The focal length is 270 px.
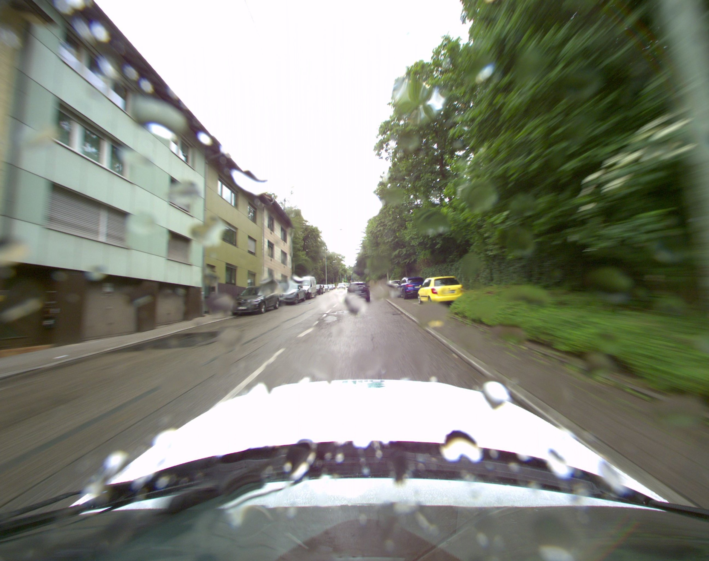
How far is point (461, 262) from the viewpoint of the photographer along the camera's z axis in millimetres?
17136

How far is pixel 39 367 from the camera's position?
18.7ft

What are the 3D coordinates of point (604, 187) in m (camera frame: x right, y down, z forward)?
(3.36, -1.24, 3.64)

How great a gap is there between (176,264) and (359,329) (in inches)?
397

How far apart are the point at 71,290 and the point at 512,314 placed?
12.6 m

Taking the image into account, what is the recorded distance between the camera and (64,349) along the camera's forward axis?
7.28 meters

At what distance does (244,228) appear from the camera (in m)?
20.5

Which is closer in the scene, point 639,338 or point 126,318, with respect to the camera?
point 639,338

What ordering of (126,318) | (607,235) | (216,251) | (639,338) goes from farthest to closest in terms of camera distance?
(216,251), (126,318), (607,235), (639,338)

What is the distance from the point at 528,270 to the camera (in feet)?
32.3

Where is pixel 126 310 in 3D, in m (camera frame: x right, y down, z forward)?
(-9.08, 1.21, 10.36)

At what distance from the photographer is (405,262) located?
33.9 metres

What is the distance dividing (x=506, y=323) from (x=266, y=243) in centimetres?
2282

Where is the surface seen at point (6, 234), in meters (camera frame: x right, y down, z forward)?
(-8.82, -1.10, 6.63)

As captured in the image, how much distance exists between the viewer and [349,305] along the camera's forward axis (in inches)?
685

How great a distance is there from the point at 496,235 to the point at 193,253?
14367 mm

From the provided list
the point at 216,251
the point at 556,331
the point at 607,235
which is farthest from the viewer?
the point at 216,251

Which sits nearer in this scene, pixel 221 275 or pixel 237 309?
pixel 237 309

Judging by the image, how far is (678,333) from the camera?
10.3ft

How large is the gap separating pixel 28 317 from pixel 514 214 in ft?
42.9

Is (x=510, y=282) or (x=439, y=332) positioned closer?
(x=439, y=332)

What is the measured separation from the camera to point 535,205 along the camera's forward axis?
5.10m

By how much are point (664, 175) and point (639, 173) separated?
0.23 meters
